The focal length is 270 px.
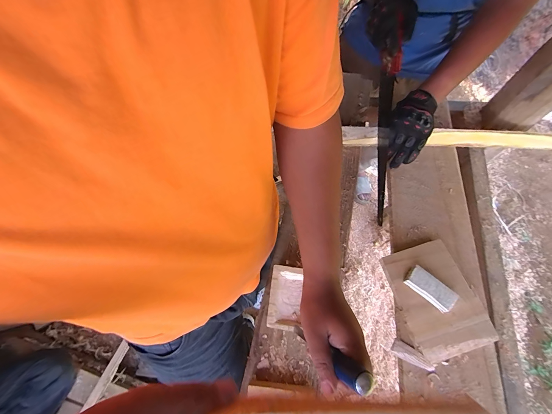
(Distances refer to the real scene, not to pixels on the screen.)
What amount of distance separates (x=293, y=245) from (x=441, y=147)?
451 millimetres

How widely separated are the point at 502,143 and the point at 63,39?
2.785 ft

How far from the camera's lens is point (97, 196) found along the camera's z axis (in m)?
0.164

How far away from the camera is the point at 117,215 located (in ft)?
0.581

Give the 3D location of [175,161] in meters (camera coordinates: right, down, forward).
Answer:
(-0.072, -0.032, 0.190)

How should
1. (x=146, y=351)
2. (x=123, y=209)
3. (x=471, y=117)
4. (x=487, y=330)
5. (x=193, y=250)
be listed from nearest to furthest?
1. (x=123, y=209)
2. (x=193, y=250)
3. (x=146, y=351)
4. (x=487, y=330)
5. (x=471, y=117)

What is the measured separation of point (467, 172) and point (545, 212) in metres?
2.007

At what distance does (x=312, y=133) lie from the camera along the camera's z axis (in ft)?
1.048

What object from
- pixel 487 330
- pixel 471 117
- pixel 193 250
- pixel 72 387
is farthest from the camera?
pixel 72 387

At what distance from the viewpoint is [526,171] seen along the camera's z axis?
2.033m

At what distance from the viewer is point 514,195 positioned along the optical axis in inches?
78.66

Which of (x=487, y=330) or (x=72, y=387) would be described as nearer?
(x=487, y=330)

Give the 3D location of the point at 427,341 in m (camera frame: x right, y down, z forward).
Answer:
(0.274, 0.243, 0.482)

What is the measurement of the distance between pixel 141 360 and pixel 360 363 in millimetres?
1070

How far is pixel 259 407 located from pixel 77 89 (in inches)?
8.92

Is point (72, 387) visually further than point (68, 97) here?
Yes

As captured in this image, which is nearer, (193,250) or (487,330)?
(193,250)

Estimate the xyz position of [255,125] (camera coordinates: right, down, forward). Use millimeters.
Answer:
(-17, -69, 224)

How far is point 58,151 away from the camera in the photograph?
13.8cm

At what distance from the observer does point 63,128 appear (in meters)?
0.134

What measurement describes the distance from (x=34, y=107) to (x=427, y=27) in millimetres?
912

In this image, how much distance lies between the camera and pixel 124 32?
0.132 m

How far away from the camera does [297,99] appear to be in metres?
0.275
